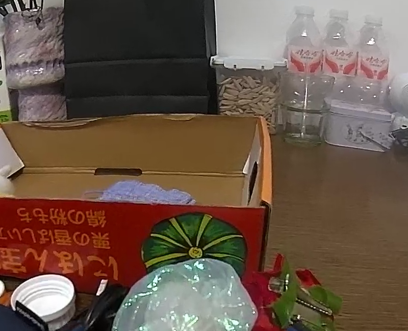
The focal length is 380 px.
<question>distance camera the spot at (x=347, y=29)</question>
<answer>25.0 in.</answer>
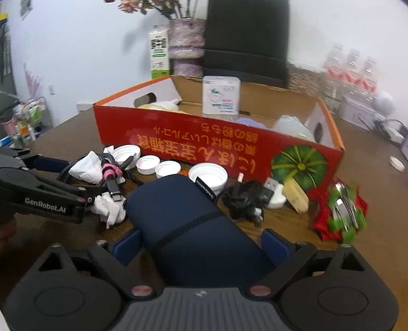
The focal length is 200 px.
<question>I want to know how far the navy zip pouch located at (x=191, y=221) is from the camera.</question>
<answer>5.6 in.</answer>
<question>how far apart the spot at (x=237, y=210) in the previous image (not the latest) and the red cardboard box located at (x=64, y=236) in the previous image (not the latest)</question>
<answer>4.1 in.</answer>
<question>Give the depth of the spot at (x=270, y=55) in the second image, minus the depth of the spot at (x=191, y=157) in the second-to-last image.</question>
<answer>2.8 in.</answer>
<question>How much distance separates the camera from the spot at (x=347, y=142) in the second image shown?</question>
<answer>13.8 in.</answer>
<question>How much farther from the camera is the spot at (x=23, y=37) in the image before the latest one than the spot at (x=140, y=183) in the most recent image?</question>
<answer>15.5 in.</answer>
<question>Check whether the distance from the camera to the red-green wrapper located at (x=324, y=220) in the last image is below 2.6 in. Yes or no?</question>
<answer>No.</answer>
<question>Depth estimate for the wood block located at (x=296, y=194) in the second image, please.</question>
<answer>7.4 in.</answer>
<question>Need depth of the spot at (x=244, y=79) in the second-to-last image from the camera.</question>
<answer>23.8 in.</answer>
